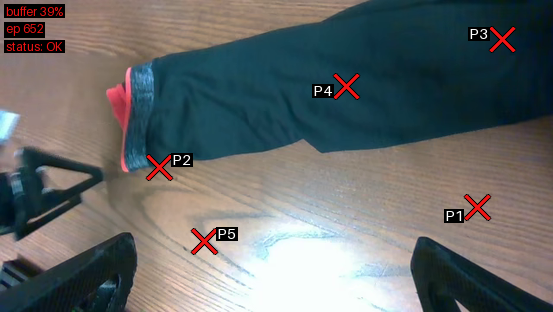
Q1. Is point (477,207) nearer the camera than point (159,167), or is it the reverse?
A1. Out of point (477,207) and point (159,167), closest to the camera is point (477,207).

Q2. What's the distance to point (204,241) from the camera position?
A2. From the viewpoint of this photo, point (204,241) is 14.3 inches away.

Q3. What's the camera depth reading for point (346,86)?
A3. The distance from the camera to point (346,86) is 12.7 inches.

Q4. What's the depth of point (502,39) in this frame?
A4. Point (502,39) is at a depth of 10.8 inches.

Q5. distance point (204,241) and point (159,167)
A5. The segment joining point (204,241) and point (159,167) has a length of 5.1 inches.

